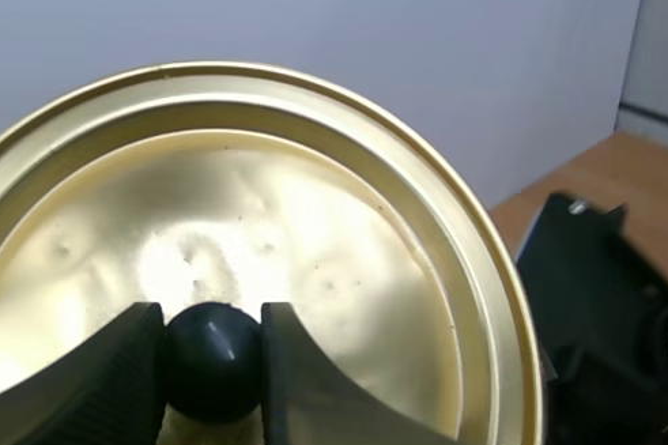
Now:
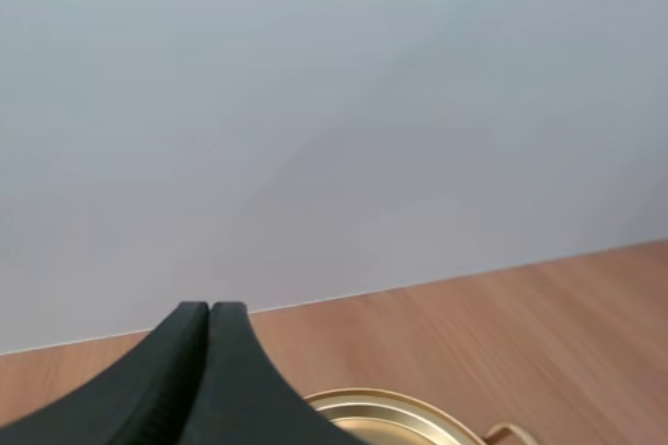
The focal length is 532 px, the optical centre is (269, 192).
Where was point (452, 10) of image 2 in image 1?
[312, 58]
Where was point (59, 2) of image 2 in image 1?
out of view
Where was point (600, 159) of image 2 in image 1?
[479, 143]
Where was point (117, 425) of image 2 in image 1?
on the gripper
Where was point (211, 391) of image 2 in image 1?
on the gripper
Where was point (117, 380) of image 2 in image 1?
on the gripper
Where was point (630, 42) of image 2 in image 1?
[489, 31]
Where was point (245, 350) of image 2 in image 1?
on the gripper
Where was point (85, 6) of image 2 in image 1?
out of view
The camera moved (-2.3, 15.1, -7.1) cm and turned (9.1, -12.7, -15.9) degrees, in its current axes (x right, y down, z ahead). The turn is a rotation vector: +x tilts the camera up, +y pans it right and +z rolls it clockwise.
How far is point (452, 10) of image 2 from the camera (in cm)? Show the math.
Match in image 1: (312, 58)
Lens distortion: small
With the camera's turn undone = (312, 58) rotated by (-9.1, 12.7, 15.9) degrees = (456, 174)
Shift in y = 174 - 10 = 164 px
Pixels from centre = 174 - 192 = -18 px
Depth = (focal length * move down - pixels from centre * move ahead) / shift = (532 * 15.1 - (-18) * (-7.1)) / 164 = (8033.2 - 127.8) / 164 = 7905.4 / 164 = 48.2 cm
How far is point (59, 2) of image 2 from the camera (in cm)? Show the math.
Match in image 1: out of view, so can't triangulate
Depth by eye ~ 41.5 cm
